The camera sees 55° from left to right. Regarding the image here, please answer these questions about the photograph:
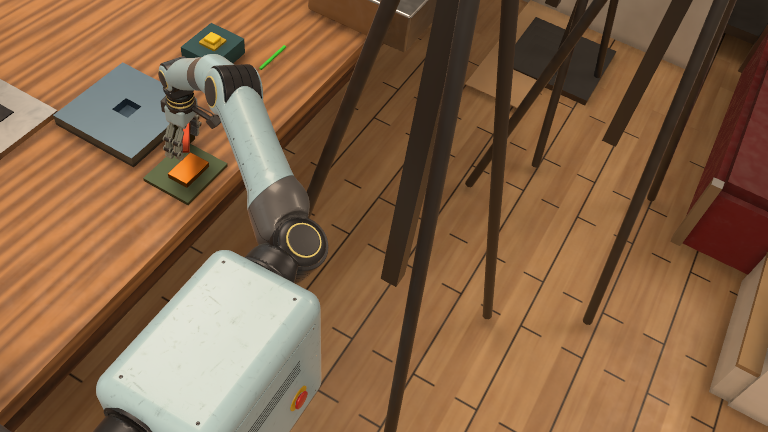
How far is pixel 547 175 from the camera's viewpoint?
311.2 cm

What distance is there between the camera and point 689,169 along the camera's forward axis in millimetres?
3232

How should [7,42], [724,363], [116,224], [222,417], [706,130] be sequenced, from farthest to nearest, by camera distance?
[706,130] > [724,363] > [7,42] > [116,224] > [222,417]

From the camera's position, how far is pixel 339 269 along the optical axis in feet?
8.86

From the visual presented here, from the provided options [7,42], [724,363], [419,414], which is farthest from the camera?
[724,363]

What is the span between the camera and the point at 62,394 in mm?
2296

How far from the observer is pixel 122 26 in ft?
7.25

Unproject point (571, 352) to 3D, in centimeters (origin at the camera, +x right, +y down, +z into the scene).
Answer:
(66.2, 48.2, 259.7)

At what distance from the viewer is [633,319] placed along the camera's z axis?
8.901ft

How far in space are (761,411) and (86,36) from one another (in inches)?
97.21

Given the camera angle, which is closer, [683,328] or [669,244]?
[683,328]

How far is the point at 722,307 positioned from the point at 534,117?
1.13 m

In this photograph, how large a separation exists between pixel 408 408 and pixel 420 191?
965 millimetres

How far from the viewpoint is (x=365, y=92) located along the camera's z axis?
3298mm

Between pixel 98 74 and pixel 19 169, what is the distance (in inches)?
15.10

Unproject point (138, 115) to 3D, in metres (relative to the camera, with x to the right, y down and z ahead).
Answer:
(-0.650, -0.266, 1.950)

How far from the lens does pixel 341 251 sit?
275.0 cm

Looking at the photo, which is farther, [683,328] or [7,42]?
[683,328]

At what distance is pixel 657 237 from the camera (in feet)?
9.74

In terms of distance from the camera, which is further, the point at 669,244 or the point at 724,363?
the point at 669,244

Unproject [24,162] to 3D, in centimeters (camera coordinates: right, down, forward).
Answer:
(-90.6, -13.5, 185.4)

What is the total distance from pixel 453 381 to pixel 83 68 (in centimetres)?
151.0

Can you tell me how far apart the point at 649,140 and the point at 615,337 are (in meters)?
1.08
